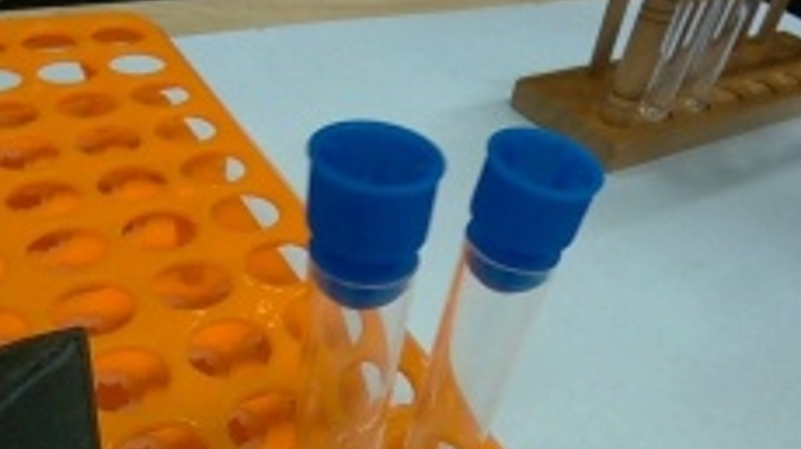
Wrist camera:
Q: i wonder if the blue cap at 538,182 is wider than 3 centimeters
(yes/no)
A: no
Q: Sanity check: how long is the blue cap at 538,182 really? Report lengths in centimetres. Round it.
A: about 2 centimeters
